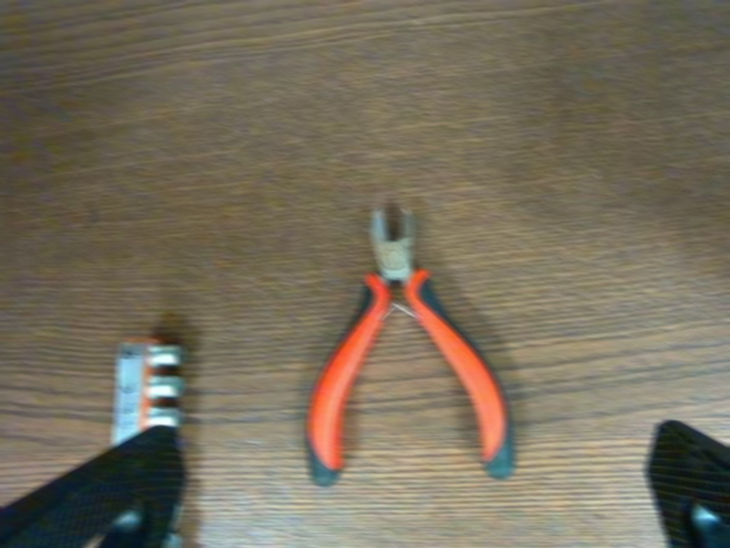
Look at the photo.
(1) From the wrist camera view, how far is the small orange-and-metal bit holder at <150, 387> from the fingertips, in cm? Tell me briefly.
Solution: 14.6 cm.
